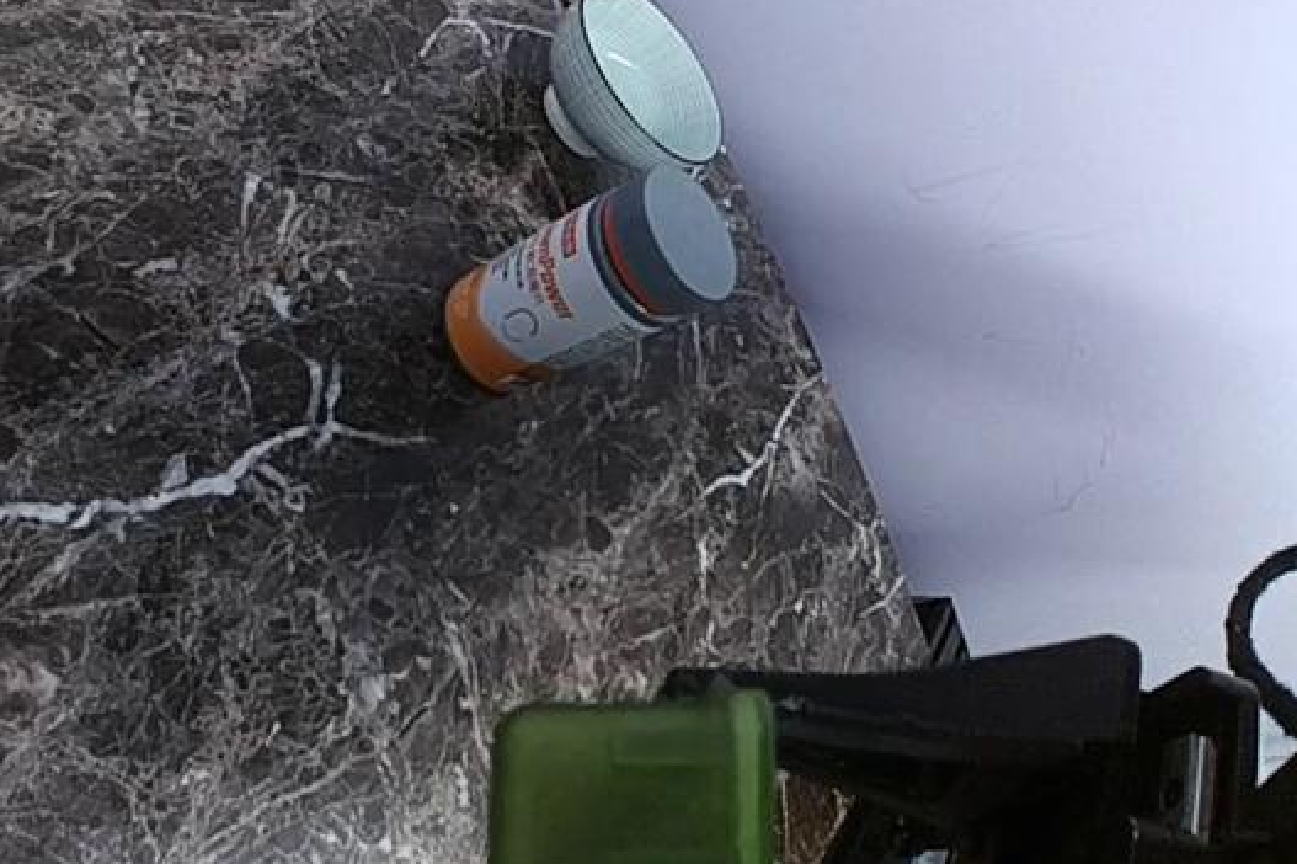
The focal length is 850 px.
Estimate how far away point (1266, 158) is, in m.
0.424
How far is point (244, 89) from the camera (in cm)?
28.0
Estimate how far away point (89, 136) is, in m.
0.230
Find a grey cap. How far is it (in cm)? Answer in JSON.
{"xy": [668, 227], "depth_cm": 26.8}
